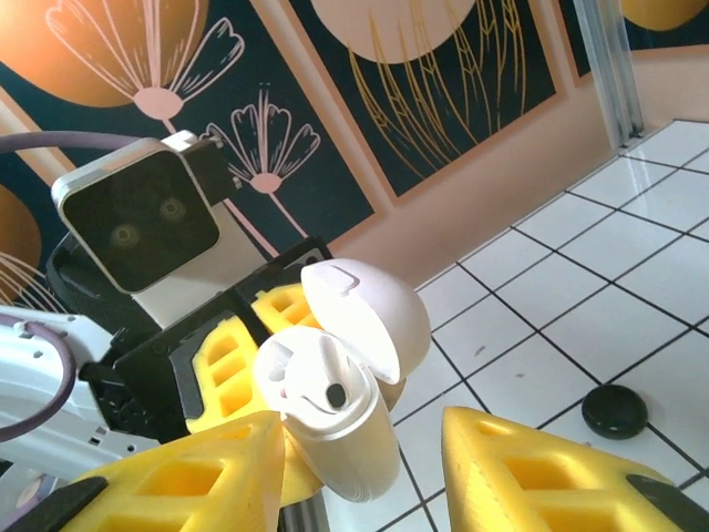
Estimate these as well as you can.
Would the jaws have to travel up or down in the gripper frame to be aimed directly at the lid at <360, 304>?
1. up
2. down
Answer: 1. up
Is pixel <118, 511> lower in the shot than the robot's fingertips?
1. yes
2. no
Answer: 1. yes
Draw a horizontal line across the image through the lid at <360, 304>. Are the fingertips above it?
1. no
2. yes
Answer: 1. no
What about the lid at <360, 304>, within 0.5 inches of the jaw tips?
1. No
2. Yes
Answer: 1. No
